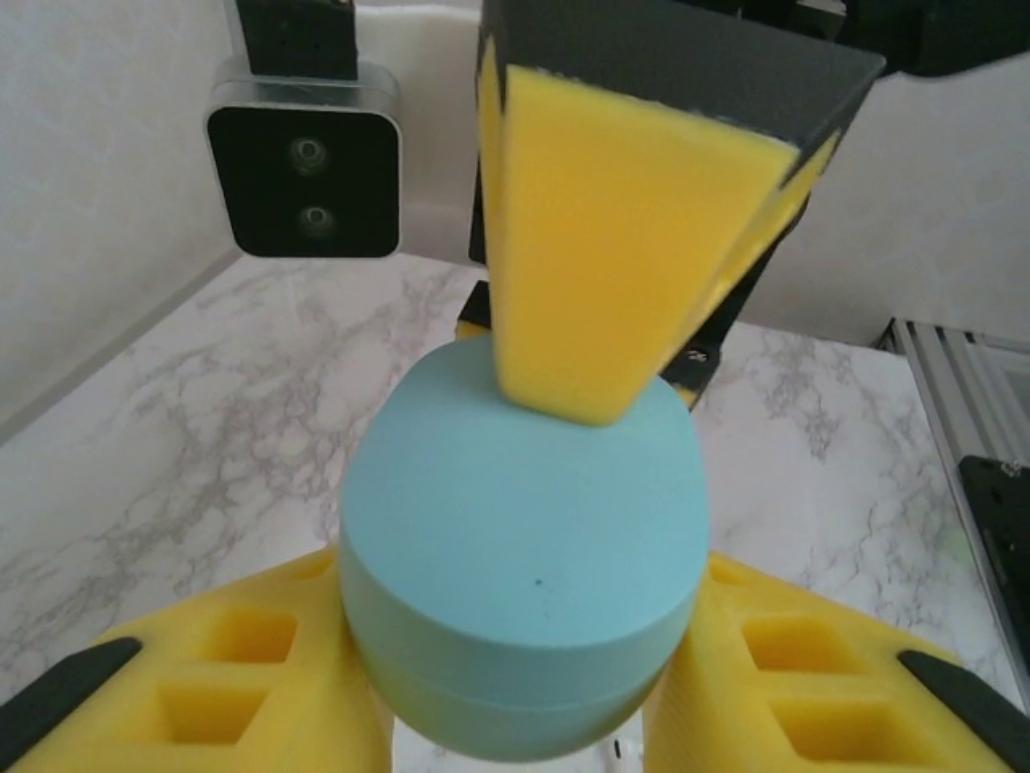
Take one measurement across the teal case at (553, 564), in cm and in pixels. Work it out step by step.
True size ≈ 3.6 cm
Endpoints: (341, 510), (694, 600)
Size in pixels = √((694 − 341)² + (600 − 510)²) = 364 px
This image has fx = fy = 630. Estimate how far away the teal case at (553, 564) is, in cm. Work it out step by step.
Depth = focal length × true size / size in pixels = 630 × 3.6 / 364 = 6.2 cm
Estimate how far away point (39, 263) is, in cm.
50.4
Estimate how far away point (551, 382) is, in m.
0.072
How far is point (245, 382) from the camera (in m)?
0.537
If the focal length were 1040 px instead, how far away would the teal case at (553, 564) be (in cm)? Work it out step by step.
Depth = focal length × true size / size in pixels = 1040 × 3.6 / 364 = 10.3 cm
